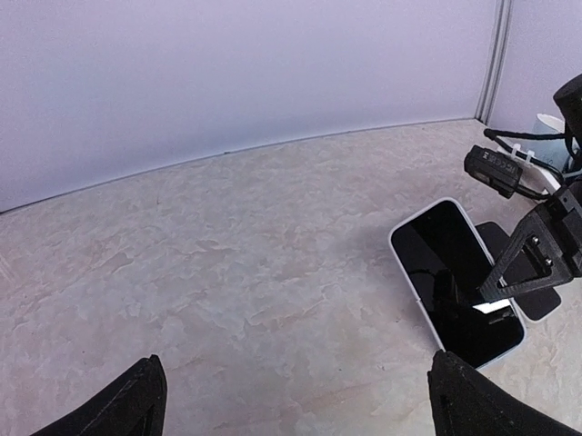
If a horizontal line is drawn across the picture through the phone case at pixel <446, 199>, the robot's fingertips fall below it.
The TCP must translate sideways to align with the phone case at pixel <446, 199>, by 5.5 inches right.
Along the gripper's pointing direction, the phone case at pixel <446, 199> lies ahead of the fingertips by 7.3 inches.
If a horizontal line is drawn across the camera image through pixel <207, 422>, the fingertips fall above it.
